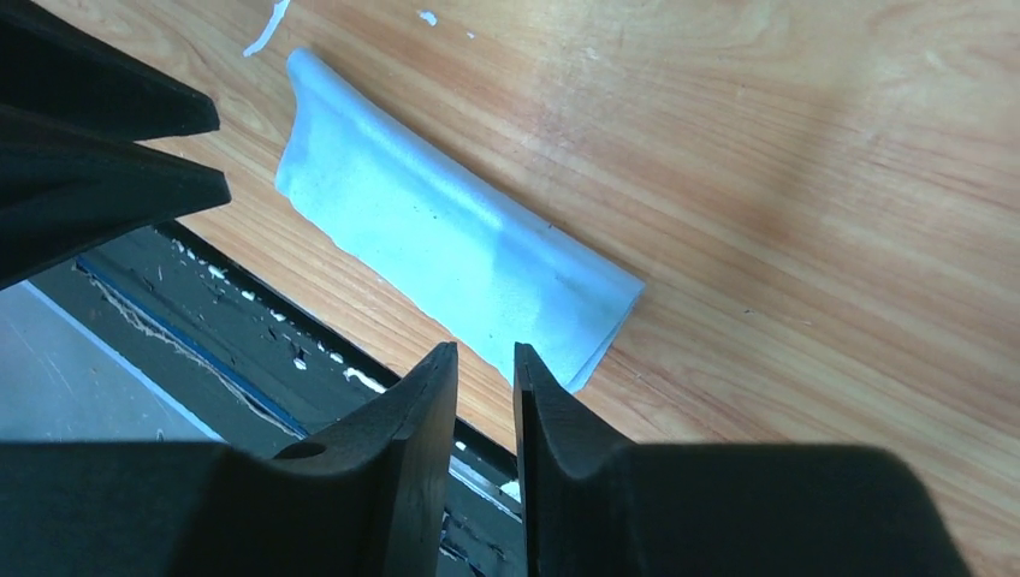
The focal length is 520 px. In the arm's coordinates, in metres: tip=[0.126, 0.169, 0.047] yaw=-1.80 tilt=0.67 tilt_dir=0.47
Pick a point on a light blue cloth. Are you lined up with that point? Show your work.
Light blue cloth: at (493, 273)
Spot straight below the gripper: (531, 311)
Offset right in the picture ≈ -0.015 m
Offset up in the picture ≈ 0.011 m
Picture right, in the arm's axes = (cos(yaw), sin(yaw)) = (cos(-1.80), sin(-1.80)) = (-0.227, -0.974)
Picture up, in the arm's axes = (-sin(yaw), cos(yaw)) = (0.974, -0.227)
Move = offset right * picture right + offset up * picture up = -0.015 * (-0.227, -0.974) + 0.011 * (0.974, -0.227) = (0.014, 0.012) m
Target = tip + move = (0.126, 0.169) + (0.014, 0.012) = (0.140, 0.181) m
Distance to move = sqrt(0.014^2 + 0.012^2) = 0.018 m
Lined up (within 0.02 m)? 0.018 < 0.02, so yes
